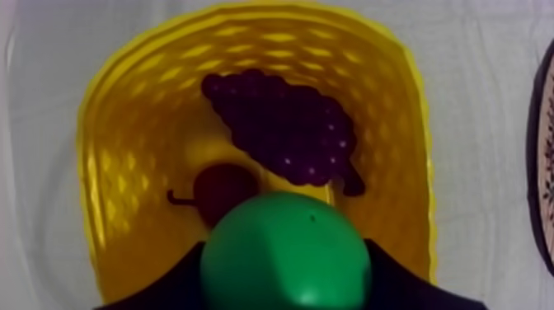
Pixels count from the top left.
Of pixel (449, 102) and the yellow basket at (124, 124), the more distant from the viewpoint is pixel (449, 102).
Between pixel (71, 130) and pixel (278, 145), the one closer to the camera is pixel (278, 145).
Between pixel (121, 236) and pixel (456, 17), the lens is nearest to pixel (121, 236).
